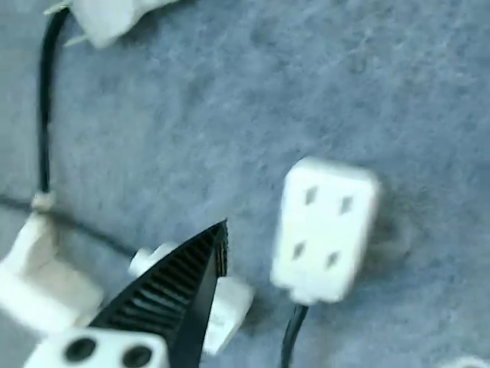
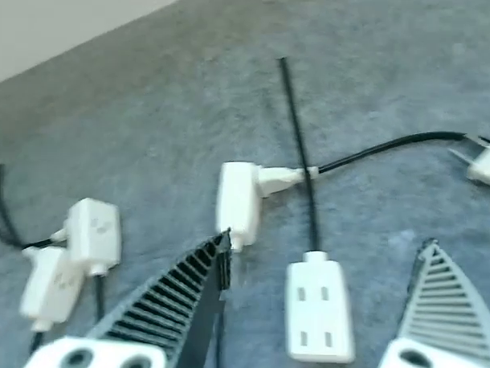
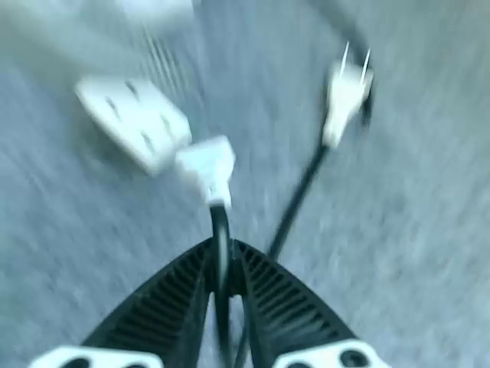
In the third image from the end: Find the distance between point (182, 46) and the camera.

It's roughly 16.0 centimeters from the lens.

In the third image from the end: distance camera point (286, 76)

The depth is 14.8 centimeters.

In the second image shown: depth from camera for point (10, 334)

It's about 29.9 centimeters away.

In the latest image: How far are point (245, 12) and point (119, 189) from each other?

Best guess: 12.6 centimeters.

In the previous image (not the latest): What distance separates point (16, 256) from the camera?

It's 34.7 centimeters away.

